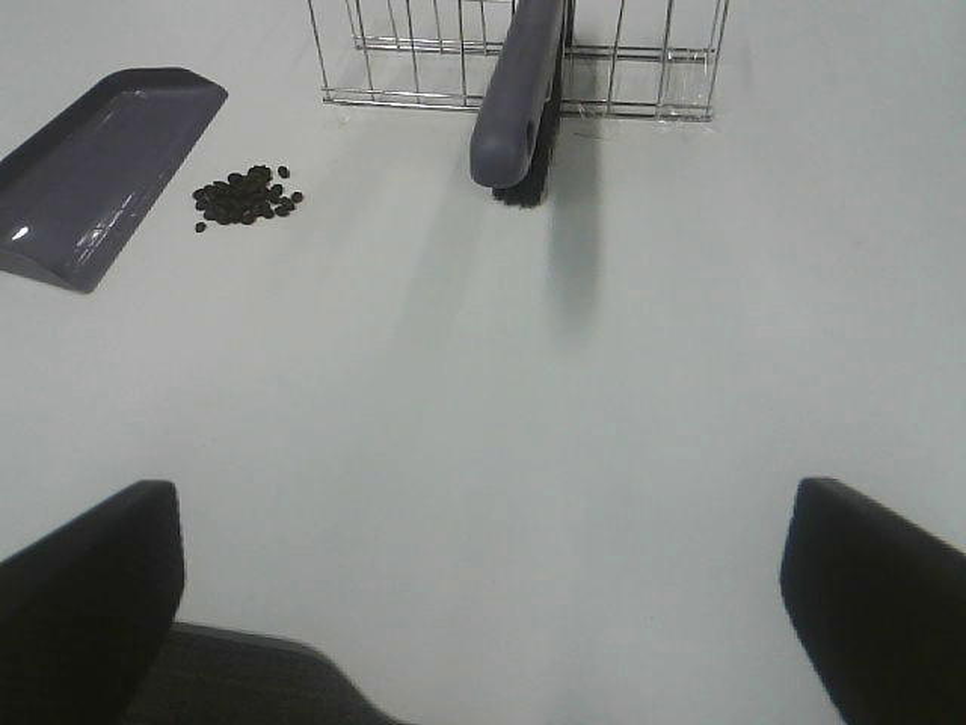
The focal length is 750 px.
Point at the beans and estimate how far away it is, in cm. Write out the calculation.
Location: (246, 195)
Edge pixels: (195, 208), (285, 187)
Apparent size = sqrt((285 - 195)^2 + (208 - 187)^2) = 92 px
Physical size: about 6.1 cm
Depth = focal length * physical size / apparent size = 750 * 6.1 / 92 = 49.7 cm
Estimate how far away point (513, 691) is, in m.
0.32
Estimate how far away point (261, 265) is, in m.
0.48
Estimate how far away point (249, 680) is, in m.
0.32
